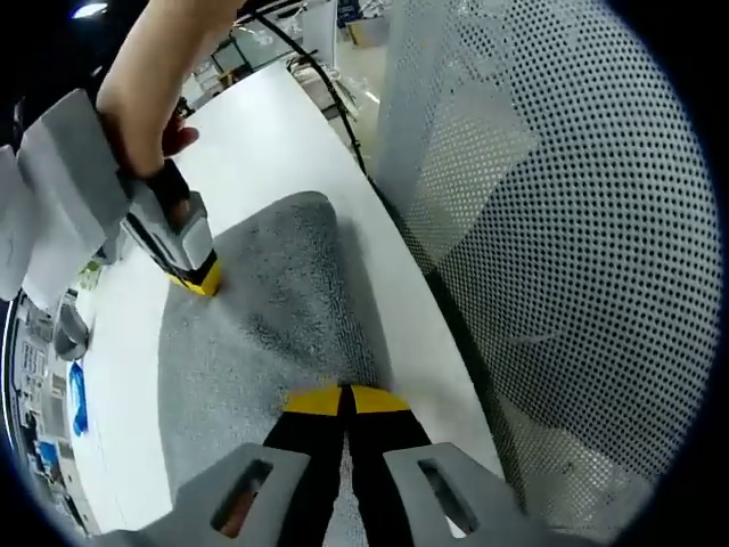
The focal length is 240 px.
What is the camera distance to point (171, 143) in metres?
0.086

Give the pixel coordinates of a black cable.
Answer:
(332, 91)

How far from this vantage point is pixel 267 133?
315 mm

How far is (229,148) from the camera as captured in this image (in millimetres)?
341

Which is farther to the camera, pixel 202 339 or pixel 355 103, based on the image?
pixel 355 103

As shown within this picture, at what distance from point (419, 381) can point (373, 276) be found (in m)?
0.071

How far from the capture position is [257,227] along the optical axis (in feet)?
0.600

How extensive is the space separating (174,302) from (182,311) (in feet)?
0.062

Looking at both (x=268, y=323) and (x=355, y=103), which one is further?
(x=355, y=103)

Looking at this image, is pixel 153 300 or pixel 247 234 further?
pixel 153 300

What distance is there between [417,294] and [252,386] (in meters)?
0.116

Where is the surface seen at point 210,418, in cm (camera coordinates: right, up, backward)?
(-10.0, -9.8, -12.3)

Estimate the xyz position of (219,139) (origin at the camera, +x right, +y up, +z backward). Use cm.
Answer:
(-29.4, 29.7, -39.7)

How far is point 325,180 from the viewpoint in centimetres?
21.3

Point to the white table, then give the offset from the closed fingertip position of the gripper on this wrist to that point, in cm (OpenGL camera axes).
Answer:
[262,125], offset (-16.2, 31.8, -21.8)

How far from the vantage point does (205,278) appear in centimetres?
14.5

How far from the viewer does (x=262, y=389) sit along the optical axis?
0.409 ft

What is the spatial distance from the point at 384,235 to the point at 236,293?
114 millimetres

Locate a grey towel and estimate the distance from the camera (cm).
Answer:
[267,331], 14.1 cm

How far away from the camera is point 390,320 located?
0.139 meters
